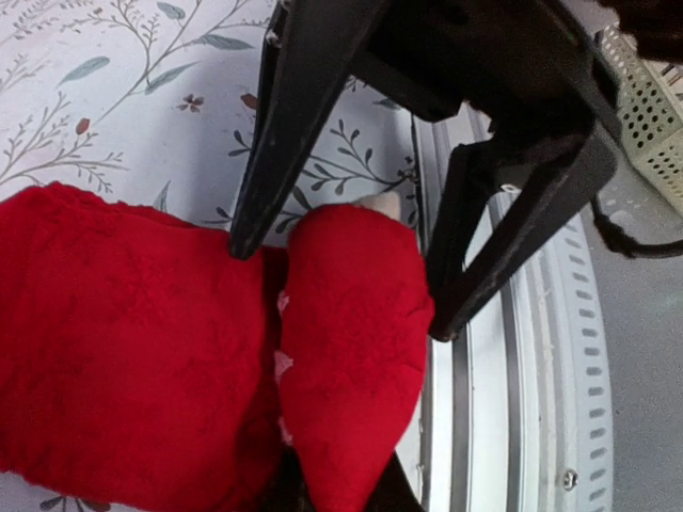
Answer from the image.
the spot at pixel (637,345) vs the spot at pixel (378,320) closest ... the spot at pixel (378,320)
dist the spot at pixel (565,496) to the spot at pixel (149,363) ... 0.18 meters
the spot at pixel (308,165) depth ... 0.14 meters
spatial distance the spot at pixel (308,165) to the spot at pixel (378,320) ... 0.08 meters
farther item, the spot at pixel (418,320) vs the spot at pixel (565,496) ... the spot at pixel (565,496)
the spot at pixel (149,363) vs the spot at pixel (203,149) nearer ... the spot at pixel (149,363)
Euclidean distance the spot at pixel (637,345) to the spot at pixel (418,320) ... 0.21 meters
